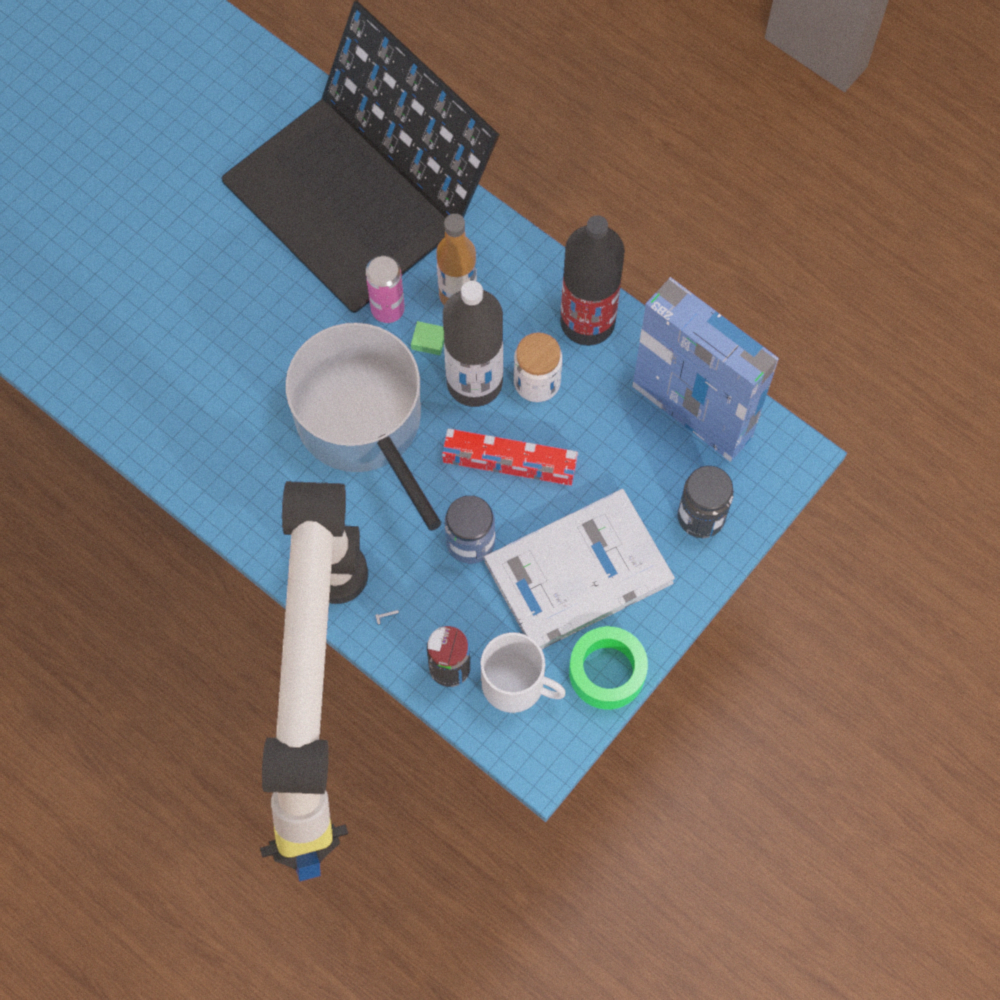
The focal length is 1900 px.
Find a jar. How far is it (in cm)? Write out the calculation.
Pixel: (705, 502)
Endpoints: (682, 494), (728, 509)
Size in pixels = sqrt((728 - 682)**2 + (509 - 494)**2) = 48 px
Physical size ~ 7.1 cm
Depth = focal length * physical size / size in pixels = 1900 * 7.1 / 48 = 281.0 cm
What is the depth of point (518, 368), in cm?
286.4
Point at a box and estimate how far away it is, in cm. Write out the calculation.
Pixel: (509, 457)
Endpoints: (444, 445), (574, 468)
Size in pixels = sqrt((574 - 444)**2 + (468 - 445)**2) = 132 px
Physical size ~ 20.0 cm
Depth = focal length * physical size / size in pixels = 1900 * 20.0 / 132 = 287.9 cm
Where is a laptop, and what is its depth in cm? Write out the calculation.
Pixel: (367, 163)
Endpoints: (283, 243), (438, 78)
Size in pixels = sqrt((438 - 283)**2 + (243 - 78)**2) = 226 px
Physical size ~ 36.2 cm
Depth = focal length * physical size / size in pixels = 1900 * 36.2 / 226 = 304.3 cm
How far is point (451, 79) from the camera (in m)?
4.048
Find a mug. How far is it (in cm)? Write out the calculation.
Pixel: (515, 673)
Endpoints: (506, 634), (528, 706)
Size in pixels = sqrt((528 - 506)**2 + (706 - 634)**2) = 75 px
Physical size ~ 10.8 cm
Depth = focal length * physical size / size in pixels = 1900 * 10.8 / 75 = 273.6 cm
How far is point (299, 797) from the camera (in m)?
2.430
